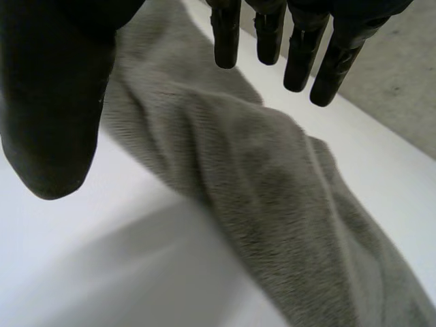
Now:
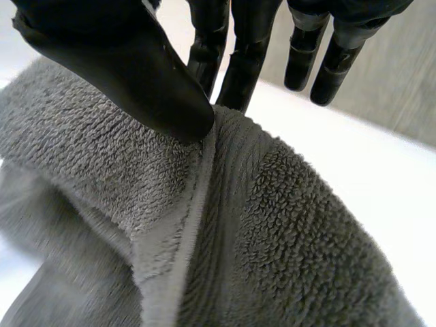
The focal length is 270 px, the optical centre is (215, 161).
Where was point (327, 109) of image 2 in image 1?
[254, 40]
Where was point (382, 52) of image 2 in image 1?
out of view
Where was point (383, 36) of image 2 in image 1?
out of view
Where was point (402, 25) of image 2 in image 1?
out of view
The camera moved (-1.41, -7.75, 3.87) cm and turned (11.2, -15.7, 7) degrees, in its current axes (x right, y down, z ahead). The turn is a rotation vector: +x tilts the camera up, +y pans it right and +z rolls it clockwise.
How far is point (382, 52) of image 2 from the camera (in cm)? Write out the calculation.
In image 1: out of view, so can't triangulate
Estimated depth ≈ 60.4 cm
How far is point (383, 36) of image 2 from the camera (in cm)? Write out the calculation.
In image 1: out of view, so can't triangulate
Estimated depth ≈ 59.4 cm
